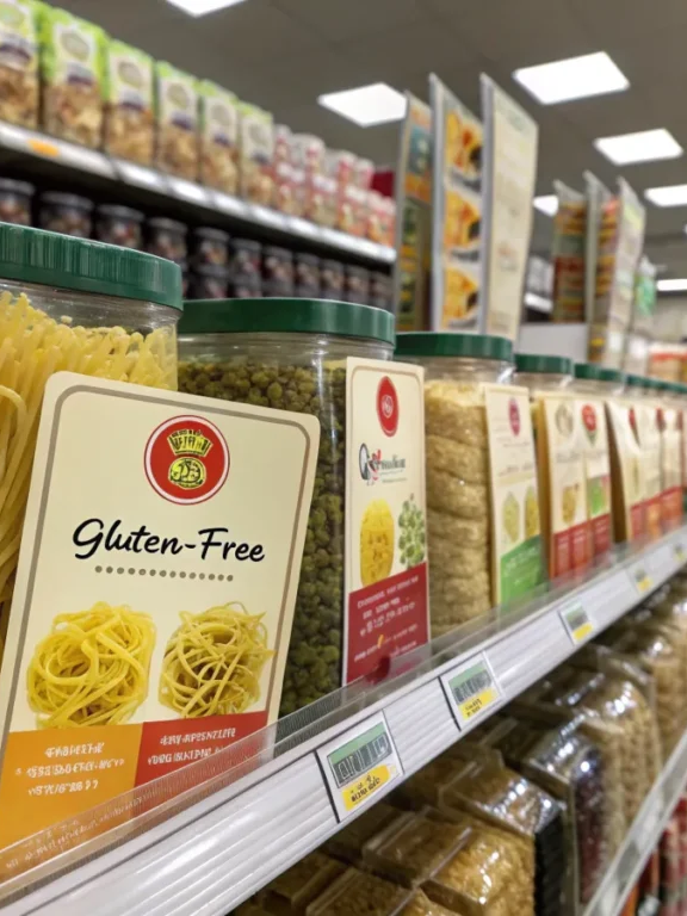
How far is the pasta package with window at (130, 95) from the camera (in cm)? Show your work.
Edges: (130, 45), (130, 162)
True size ≈ 30.0 cm
Size in pixels = 162 - 45 = 117 px
Focal length ≈ 780 px
Distance from the camera = focal length * true size / size in pixels = 780 * 30.0 / 117 = 200.0 cm
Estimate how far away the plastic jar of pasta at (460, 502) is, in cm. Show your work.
Edges: (453, 333), (453, 628)
True size ≈ 30.3 cm
Size in pixels = 628 - 333 = 295 px
Distance from the camera = focal length * true size / size in pixels = 780 * 30.3 / 295 = 80.1 cm
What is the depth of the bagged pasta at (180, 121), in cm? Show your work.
Edges: (177, 68), (178, 177)
True size ≈ 29.8 cm
Size in pixels = sqrt((178 - 177)^2 + (177 - 68)^2) = 109 px
Distance from the camera = focal length * true size / size in pixels = 780 * 29.8 / 109 = 213.2 cm
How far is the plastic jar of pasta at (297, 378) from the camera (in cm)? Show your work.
Edges: (344, 301), (282, 715)
True size ≈ 31.2 cm
Size in pixels = sqrt((344 - 282)^2 + (715 - 301)^2) = 419 px
Distance from the camera = focal length * true size / size in pixels = 780 * 31.2 / 419 = 58.1 cm
